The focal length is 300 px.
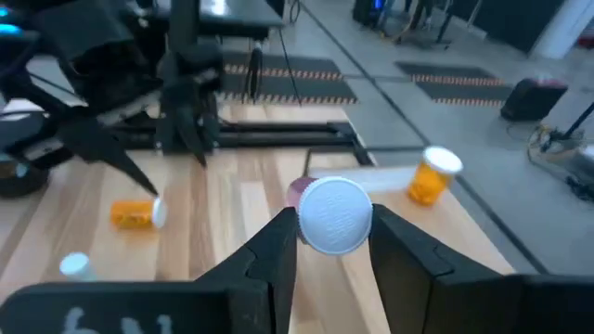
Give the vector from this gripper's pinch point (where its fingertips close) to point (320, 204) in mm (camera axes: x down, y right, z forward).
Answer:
(-6, -4, -9)

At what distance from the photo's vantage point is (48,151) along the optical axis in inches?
9.57

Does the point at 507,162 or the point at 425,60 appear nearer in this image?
the point at 507,162

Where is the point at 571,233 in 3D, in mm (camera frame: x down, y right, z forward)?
(411, 1708, 1883)

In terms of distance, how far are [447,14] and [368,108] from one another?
2.68m

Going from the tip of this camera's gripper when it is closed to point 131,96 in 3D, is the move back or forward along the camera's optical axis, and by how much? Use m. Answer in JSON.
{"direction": "forward", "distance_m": 0.147}

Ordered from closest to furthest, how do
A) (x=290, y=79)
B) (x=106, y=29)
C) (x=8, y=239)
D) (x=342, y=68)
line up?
(x=106, y=29), (x=8, y=239), (x=290, y=79), (x=342, y=68)

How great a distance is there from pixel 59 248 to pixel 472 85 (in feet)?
13.06

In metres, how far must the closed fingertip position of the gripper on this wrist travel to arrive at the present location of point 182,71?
0.23

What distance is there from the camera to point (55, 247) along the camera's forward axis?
0.41 m

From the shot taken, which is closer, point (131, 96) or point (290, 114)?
point (131, 96)

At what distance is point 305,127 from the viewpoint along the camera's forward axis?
722mm

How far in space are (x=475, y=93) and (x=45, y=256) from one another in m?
3.82

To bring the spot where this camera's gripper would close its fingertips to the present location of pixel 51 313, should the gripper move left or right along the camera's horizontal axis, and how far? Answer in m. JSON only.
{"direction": "left", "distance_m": 0.039}

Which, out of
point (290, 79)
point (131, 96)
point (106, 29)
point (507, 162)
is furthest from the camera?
point (290, 79)

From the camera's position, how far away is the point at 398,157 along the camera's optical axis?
2.20 m

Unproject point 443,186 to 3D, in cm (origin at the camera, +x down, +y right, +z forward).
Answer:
(2.3, 17.3, 36.7)

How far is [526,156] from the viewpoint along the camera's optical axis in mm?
2517

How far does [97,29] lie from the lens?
0.677 ft

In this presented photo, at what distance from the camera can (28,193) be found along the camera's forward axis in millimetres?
462

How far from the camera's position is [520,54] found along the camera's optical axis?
474.1 centimetres

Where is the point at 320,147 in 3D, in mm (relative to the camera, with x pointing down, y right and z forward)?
(-48, 44, 699)

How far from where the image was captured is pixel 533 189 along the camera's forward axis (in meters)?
2.17

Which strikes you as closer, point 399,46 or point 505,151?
point 505,151

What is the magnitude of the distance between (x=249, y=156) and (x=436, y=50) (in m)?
4.45

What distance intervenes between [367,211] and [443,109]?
10.446 ft

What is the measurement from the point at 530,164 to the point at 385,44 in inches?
97.47
